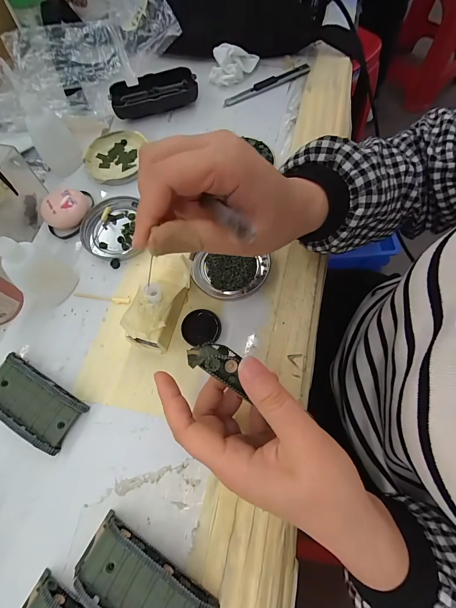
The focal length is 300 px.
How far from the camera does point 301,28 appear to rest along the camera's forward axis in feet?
1.46

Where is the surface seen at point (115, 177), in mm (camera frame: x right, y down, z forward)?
(-133, -148, 349)

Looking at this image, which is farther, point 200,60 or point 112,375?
point 200,60

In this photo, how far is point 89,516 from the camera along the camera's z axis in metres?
0.23

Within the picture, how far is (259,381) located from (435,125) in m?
0.30

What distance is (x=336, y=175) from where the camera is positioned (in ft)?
0.77

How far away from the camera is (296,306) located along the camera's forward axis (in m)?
0.28

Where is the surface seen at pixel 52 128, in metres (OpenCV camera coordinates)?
(-0.192, -0.191, 0.322)

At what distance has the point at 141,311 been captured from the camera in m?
0.25

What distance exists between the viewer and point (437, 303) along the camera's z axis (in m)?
0.21

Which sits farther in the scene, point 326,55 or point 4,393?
point 326,55

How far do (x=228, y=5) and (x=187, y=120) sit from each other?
18.8cm

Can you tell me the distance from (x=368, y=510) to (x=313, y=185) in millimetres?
207

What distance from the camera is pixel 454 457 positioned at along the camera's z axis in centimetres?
17.3

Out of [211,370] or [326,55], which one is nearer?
[211,370]

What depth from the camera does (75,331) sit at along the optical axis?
0.930ft

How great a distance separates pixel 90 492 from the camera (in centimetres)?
23.1

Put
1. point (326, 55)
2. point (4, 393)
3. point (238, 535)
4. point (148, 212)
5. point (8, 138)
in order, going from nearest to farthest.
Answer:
point (148, 212) → point (238, 535) → point (4, 393) → point (8, 138) → point (326, 55)

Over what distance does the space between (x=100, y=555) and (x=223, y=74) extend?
53.7 cm

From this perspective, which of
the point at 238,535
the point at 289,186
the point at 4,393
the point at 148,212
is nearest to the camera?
the point at 148,212

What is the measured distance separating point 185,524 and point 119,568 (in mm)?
50

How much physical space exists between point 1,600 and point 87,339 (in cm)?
19.7

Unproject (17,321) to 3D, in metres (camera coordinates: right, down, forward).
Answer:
(-0.209, 0.017, 0.289)
